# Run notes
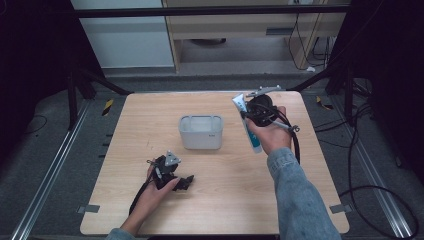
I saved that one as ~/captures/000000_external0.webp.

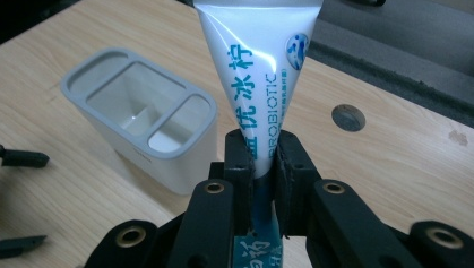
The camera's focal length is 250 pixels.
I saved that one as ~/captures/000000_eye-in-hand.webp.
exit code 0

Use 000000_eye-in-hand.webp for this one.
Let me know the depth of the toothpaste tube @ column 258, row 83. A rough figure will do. 0.08 m
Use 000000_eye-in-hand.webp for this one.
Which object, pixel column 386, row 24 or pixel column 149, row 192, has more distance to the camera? Pixel column 386, row 24
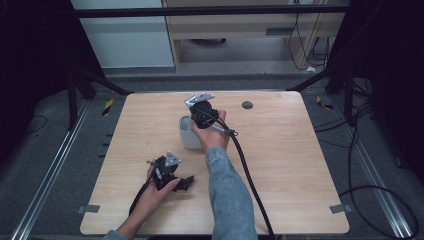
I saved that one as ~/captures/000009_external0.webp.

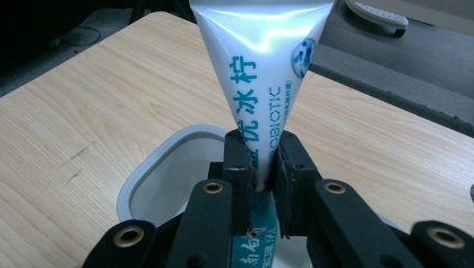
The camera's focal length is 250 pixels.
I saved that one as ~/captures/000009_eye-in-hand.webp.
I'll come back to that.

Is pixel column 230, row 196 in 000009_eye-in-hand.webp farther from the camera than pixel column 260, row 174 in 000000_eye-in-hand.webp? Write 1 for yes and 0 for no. 0
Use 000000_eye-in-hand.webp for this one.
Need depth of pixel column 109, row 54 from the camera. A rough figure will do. 0.26 m
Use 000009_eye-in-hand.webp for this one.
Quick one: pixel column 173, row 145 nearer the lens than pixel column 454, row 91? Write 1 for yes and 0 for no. 1
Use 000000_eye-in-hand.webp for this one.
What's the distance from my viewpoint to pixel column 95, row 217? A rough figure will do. 0.28 m
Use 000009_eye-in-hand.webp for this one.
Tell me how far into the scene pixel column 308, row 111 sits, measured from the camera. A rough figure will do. 0.32 m
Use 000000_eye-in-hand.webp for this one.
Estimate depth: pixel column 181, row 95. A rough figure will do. 0.23 m
